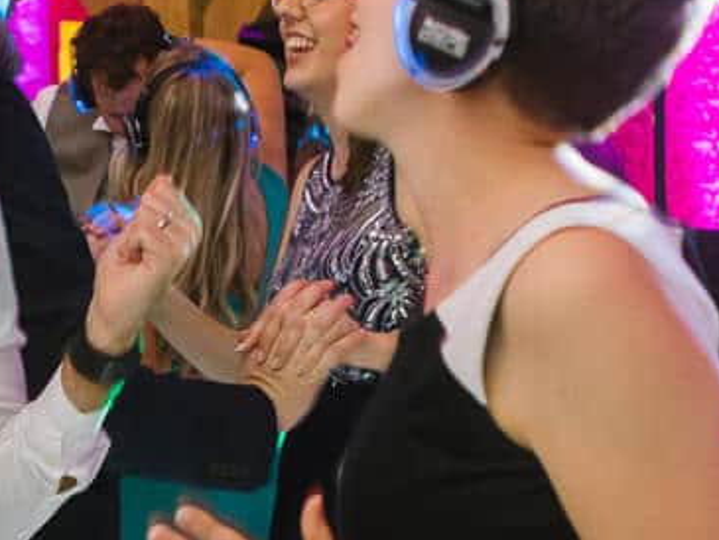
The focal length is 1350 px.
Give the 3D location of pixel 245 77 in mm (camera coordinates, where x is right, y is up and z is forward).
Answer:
(-390, 649, 4562)

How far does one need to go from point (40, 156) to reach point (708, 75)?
729cm

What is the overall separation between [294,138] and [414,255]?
2.98 m

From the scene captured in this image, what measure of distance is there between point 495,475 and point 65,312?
0.90 m

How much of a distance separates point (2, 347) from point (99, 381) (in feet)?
0.67

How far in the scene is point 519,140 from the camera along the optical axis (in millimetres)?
1229

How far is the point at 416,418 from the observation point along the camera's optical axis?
114cm

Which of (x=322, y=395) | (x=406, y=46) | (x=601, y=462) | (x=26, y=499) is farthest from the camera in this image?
(x=322, y=395)

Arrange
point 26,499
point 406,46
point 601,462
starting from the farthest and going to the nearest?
1. point 26,499
2. point 406,46
3. point 601,462

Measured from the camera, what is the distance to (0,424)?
1674mm

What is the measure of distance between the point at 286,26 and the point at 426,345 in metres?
1.59

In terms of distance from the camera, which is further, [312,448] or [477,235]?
[312,448]

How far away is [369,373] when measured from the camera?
227 centimetres

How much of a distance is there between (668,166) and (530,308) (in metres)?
8.09

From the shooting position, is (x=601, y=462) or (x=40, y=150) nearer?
(x=601, y=462)

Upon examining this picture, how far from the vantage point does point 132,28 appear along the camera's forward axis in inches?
148

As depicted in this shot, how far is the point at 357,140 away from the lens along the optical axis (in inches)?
102

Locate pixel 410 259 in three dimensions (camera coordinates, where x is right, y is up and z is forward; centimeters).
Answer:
(8, 2, 236)

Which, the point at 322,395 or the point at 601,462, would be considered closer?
the point at 601,462

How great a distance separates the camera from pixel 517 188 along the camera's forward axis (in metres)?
1.21

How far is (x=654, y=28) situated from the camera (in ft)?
3.96

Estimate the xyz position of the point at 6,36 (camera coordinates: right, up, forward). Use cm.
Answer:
(-52, 34, 195)

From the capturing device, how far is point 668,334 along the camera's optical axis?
1.01 metres
